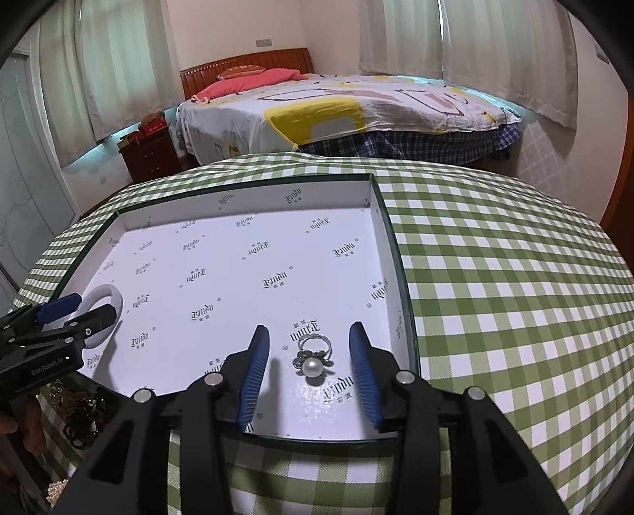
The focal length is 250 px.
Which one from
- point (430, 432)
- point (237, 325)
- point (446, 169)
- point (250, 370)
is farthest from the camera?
point (446, 169)

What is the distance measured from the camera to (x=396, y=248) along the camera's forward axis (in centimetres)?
14.3

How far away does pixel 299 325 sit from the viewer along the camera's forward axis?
0.150m

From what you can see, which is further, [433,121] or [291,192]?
[433,121]

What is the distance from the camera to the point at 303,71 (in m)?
2.122

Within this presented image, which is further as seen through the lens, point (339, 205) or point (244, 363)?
point (339, 205)

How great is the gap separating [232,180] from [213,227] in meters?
0.106

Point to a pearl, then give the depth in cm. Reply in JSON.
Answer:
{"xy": [314, 357], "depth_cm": 11.9}

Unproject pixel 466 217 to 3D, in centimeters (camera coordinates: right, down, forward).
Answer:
(15.6, -4.3, 22.1)

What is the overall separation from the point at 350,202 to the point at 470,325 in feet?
0.510

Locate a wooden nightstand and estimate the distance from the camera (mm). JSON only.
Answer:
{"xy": [149, 154], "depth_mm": 1546}

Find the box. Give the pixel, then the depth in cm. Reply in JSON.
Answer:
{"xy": [390, 233], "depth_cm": 15.6}

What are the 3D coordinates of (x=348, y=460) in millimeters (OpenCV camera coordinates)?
(17, 99, 90)

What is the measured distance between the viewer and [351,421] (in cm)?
10.4

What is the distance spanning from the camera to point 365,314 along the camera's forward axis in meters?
0.151

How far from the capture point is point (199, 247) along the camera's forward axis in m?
0.218

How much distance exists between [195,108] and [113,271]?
1.291 metres

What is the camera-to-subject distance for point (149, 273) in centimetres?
19.9

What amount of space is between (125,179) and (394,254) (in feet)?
8.561

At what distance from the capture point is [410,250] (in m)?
0.192

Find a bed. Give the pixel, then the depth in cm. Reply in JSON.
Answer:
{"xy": [356, 112], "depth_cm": 45.7}

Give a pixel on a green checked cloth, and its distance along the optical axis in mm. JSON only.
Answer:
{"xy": [497, 277], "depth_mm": 162}
